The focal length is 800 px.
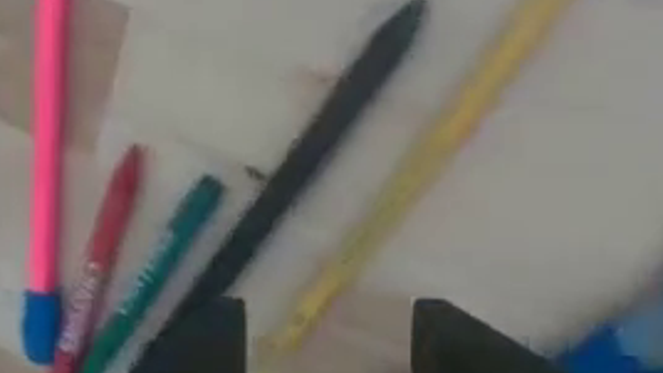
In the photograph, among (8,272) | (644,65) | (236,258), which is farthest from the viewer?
(8,272)

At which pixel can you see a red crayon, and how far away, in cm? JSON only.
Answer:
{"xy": [100, 260], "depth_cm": 23.9}

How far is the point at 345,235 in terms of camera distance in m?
0.225

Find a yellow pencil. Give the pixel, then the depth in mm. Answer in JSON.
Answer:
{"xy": [453, 137], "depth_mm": 213}

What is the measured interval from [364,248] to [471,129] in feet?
0.141

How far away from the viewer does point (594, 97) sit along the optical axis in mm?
206

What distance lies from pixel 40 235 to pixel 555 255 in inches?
5.86

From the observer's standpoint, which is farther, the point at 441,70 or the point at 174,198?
the point at 174,198

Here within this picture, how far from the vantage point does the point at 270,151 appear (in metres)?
0.226

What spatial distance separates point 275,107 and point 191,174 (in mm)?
32

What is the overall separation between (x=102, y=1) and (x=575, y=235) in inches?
5.71

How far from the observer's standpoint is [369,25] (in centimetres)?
21.4

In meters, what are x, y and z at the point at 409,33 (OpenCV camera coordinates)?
(0.019, -0.039, 0.210)

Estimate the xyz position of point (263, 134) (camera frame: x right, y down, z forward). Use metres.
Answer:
(-0.020, -0.015, 0.225)

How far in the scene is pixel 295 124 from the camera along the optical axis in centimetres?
22.3

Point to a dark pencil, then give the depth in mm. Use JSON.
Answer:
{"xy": [298, 188], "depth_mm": 222}

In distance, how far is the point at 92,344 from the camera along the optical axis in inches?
9.68

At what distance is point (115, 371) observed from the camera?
0.248 m

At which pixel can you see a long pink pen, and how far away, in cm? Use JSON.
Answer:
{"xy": [55, 38], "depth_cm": 22.8}

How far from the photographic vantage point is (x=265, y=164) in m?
0.227

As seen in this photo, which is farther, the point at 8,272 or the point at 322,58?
the point at 8,272
